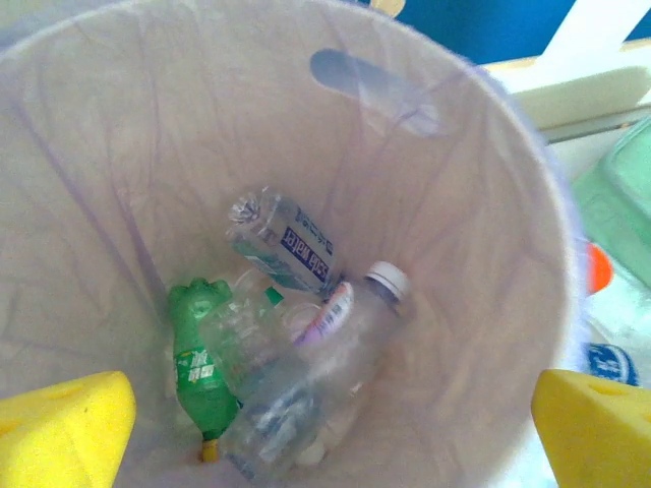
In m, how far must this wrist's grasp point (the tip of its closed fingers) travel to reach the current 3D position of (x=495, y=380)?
0.095

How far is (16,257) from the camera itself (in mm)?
196

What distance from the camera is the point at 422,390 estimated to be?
0.794 feet

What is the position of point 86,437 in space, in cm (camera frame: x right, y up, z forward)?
(-4.7, -3.8, 7.8)

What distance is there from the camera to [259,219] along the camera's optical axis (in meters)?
0.333

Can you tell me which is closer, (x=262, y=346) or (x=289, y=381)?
(x=289, y=381)

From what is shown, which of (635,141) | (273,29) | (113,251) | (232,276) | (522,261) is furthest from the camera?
(635,141)

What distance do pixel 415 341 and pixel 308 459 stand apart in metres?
0.127

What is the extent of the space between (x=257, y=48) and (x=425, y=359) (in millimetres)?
220

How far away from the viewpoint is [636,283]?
47.9 cm

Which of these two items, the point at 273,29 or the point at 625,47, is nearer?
the point at 273,29

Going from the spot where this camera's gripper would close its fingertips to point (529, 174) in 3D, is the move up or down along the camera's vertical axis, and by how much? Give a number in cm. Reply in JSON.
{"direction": "up", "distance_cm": 6.5}

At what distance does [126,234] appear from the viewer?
0.289 m

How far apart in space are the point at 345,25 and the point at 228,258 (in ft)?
0.804

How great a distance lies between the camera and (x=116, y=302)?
0.294m

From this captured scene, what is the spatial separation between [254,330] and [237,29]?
229 millimetres

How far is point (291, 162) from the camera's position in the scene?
0.302 meters

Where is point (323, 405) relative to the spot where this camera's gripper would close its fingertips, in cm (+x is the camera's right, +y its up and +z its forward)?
(-0.3, -8.7, 20.7)

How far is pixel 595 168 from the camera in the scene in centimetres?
47.7

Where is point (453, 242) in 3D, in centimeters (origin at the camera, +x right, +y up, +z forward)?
(7.6, 0.1, 23.9)

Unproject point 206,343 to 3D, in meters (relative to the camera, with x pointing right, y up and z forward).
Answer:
(-0.102, -0.086, 0.342)

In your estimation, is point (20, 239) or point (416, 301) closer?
point (20, 239)

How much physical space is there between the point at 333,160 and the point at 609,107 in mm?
585

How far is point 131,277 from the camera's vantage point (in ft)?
1.015

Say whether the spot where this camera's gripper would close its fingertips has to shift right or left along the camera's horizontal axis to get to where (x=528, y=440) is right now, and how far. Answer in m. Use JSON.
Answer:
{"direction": "right", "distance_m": 0.059}

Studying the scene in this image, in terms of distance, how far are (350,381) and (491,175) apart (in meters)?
0.187

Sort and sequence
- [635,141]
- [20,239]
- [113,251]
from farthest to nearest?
[635,141] > [113,251] > [20,239]
